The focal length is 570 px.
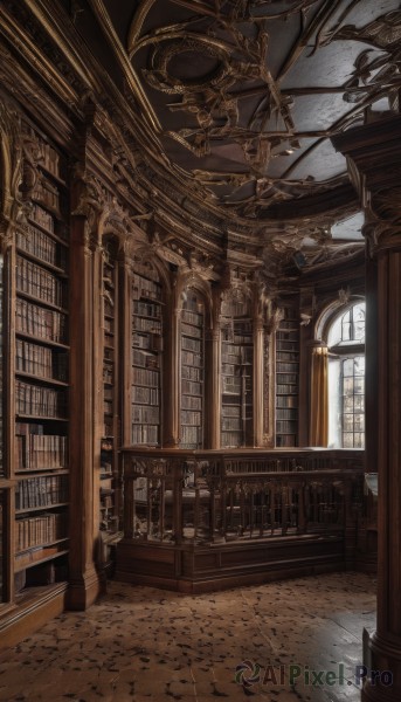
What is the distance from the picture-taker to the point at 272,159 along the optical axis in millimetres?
6434

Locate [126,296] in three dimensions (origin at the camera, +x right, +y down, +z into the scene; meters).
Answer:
(-0.79, -0.58, 6.07)

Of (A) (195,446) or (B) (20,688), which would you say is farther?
(A) (195,446)

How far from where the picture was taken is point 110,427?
18.9 feet

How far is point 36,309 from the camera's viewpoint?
418 centimetres

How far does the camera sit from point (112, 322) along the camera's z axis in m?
5.91

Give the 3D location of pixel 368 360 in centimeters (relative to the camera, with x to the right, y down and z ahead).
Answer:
(95, 6, 321)

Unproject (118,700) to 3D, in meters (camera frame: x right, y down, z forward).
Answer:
(-0.42, 1.79, 2.90)

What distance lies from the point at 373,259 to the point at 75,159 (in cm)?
269

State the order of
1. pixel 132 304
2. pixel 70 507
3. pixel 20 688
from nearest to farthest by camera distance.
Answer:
1. pixel 20 688
2. pixel 70 507
3. pixel 132 304

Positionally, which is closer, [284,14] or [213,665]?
[213,665]

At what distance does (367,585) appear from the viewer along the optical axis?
518 centimetres

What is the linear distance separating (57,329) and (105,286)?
1.45 metres

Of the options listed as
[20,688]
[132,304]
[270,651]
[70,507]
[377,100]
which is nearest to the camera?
[20,688]

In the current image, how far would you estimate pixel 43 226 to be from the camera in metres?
4.32

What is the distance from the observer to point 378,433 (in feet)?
10.2

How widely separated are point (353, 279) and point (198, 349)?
3375 millimetres

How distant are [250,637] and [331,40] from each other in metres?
4.35

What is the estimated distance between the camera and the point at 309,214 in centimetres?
797

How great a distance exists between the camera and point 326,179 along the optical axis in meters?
7.15

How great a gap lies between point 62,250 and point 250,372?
5035mm

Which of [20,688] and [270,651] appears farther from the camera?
[270,651]

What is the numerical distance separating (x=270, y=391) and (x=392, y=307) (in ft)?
21.8
